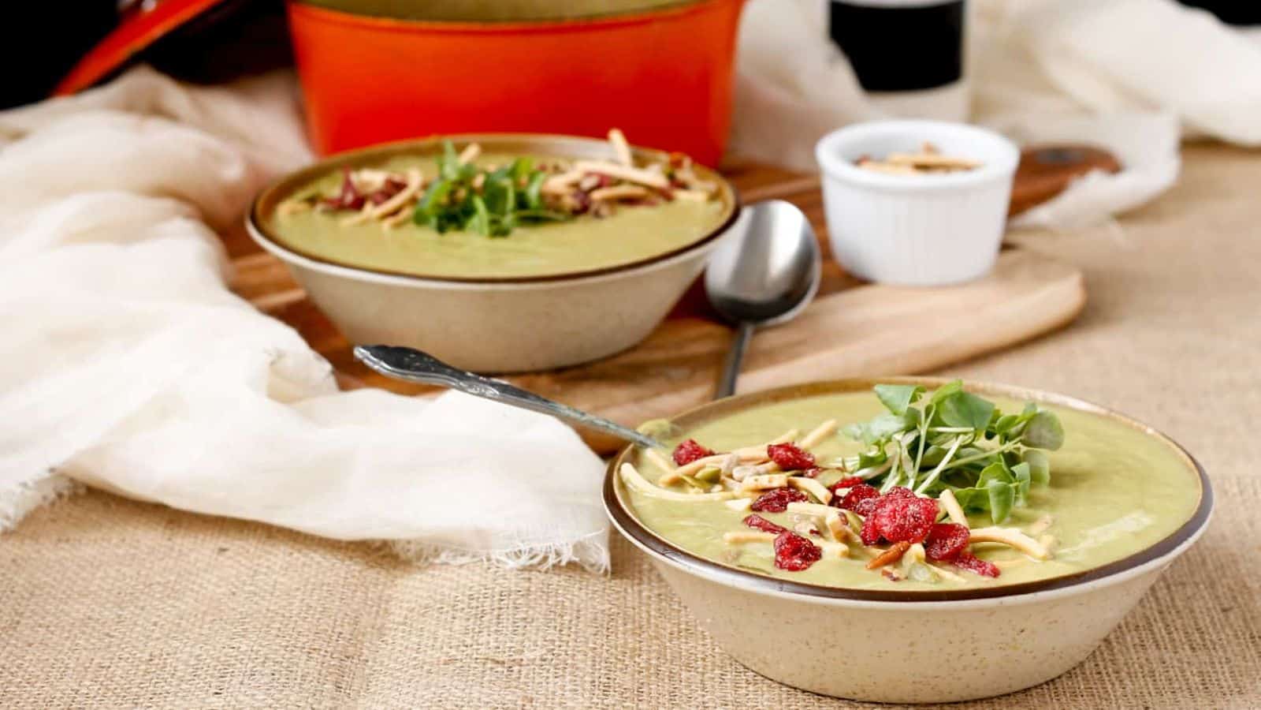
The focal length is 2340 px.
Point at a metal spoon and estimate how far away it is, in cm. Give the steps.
Location: (483, 388)
Edges: (355, 348), (665, 446)
Apparent span = √((665 - 355)² + (446 - 348)²) = 325 px
Physical span ≈ 9.9 cm
Depth = focal length · physical span / apparent span = 2340 · 9.9 / 325 = 71.3 cm
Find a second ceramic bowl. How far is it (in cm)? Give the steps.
Location: (496, 304)
Edges: (250, 233), (685, 289)
Apparent span = √((685 - 250)² + (289 - 233)²) = 439 px
Physical span ≈ 15.4 cm
Depth = focal length · physical span / apparent span = 2340 · 15.4 / 439 = 82.1 cm
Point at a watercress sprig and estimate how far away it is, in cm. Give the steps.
Location: (956, 446)
Edges: (845, 431), (1050, 461)
Apparent span = √((1050 - 845)² + (461 - 431)²) = 207 px
Physical span ≈ 5.8 cm
Depth = focal length · physical span / apparent span = 2340 · 5.8 / 207 = 65.6 cm
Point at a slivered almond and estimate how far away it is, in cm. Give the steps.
Location: (663, 493)
Edges: (622, 478), (734, 497)
Apparent span = √((734 - 622)² + (497 - 478)²) = 114 px
Physical span ≈ 3.3 cm
Depth = focal length · physical span / apparent span = 2340 · 3.3 / 114 = 67.7 cm
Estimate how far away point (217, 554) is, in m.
0.738
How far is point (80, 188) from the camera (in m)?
0.932
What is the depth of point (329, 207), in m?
0.884
